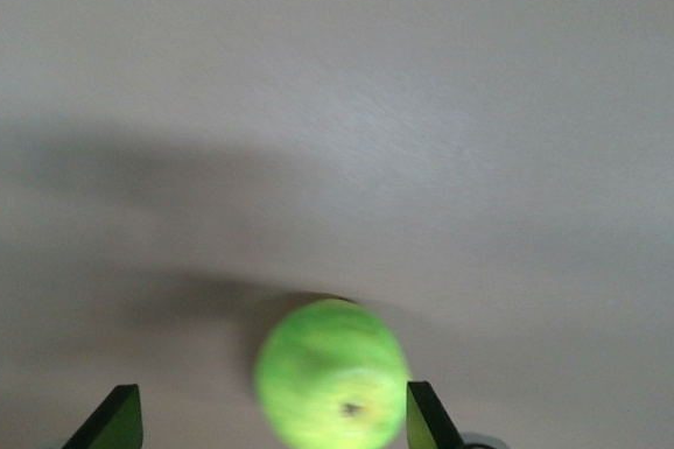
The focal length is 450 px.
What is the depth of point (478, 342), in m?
0.274
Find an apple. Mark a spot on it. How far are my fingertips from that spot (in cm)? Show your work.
Where the fingertips would meet: pixel (273, 391), depth ≈ 16.4 cm
Apple: pixel (332, 380), depth ≈ 20.1 cm
Ahead = object depth - fingertip depth = 20.1 - 16.4 = 3.7 cm
Right of the fingertips ≈ 2.4 cm
Down from the fingertips ≈ 0.9 cm
Straight-line distance = √(ahead² + right² + down²) = √(3.7² + 2.4² + 0.9²) = 4.5 cm
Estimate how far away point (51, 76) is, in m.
0.235
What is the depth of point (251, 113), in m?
0.245
